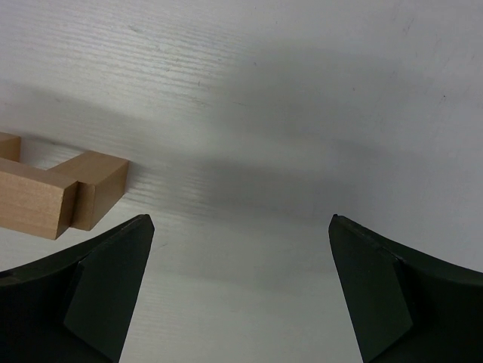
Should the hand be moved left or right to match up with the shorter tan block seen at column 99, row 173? left
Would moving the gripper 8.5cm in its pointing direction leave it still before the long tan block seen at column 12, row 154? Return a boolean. false
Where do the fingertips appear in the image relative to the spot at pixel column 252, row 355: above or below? above
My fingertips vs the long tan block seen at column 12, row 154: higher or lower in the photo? lower
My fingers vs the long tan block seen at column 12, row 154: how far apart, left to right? 13.1cm left
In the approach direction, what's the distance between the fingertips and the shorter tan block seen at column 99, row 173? approximately 1.7cm
